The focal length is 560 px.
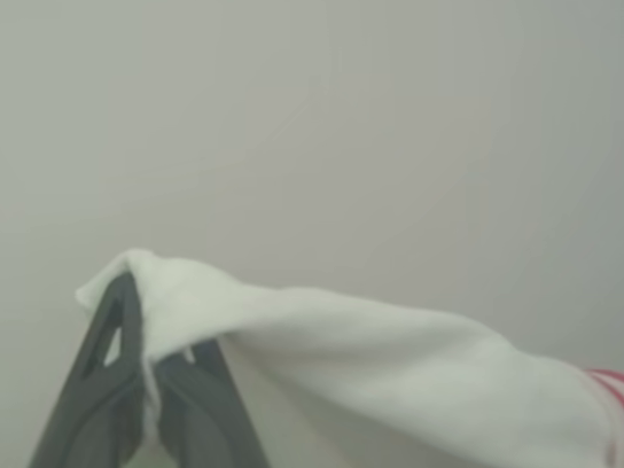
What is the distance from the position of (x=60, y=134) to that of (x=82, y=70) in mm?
41

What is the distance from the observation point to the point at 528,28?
448mm

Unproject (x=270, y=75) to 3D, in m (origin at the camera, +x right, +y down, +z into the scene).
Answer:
(-0.029, -0.105, 0.377)

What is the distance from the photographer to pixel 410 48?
0.417 meters

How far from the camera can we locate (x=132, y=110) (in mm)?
341

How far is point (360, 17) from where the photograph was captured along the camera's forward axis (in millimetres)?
397

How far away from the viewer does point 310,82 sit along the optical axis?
0.390 metres

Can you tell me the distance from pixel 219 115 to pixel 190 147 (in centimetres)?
2.8

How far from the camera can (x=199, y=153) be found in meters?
0.364

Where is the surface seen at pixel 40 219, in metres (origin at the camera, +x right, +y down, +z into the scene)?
(-0.169, -0.010, 0.327)

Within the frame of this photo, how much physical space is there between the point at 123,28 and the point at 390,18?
0.181 meters

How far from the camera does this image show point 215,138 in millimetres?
368

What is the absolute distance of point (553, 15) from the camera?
45.3cm

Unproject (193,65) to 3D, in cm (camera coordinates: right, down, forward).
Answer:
(-7.5, -10.8, 35.4)

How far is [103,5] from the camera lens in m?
0.324
